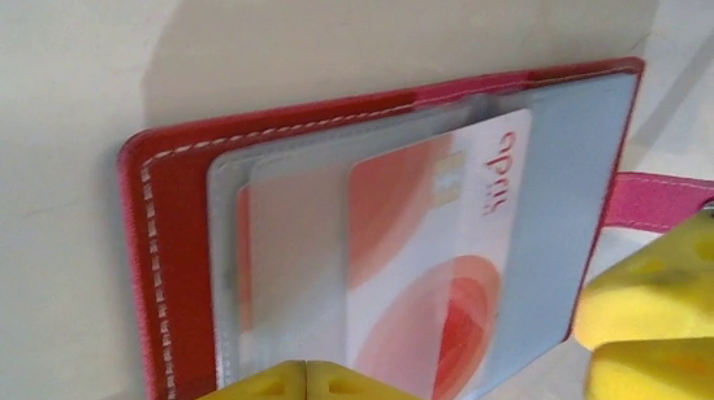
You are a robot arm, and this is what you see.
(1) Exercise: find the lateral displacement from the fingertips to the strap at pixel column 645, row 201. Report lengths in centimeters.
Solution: right 11.6 centimeters
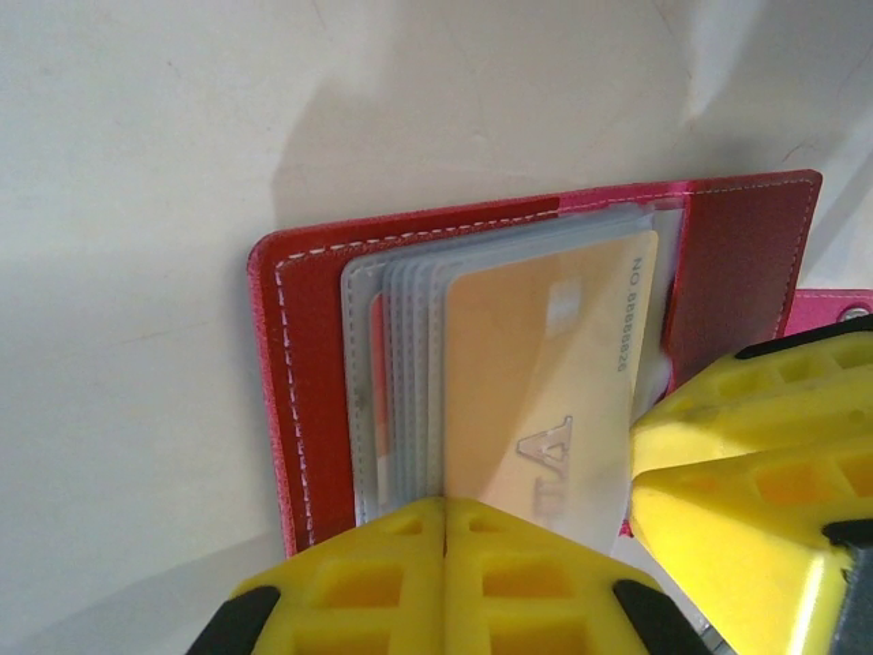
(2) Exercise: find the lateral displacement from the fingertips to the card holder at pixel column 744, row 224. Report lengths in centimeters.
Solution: right 7.5 centimeters
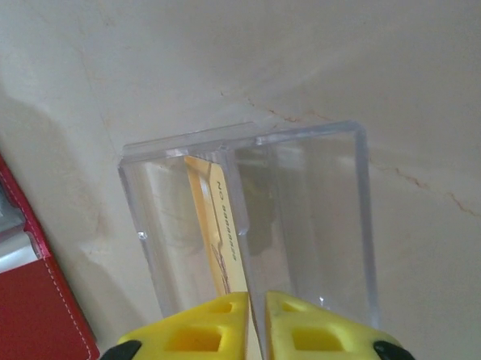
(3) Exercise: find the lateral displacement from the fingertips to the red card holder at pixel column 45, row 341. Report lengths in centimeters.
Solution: left 10.0 centimeters
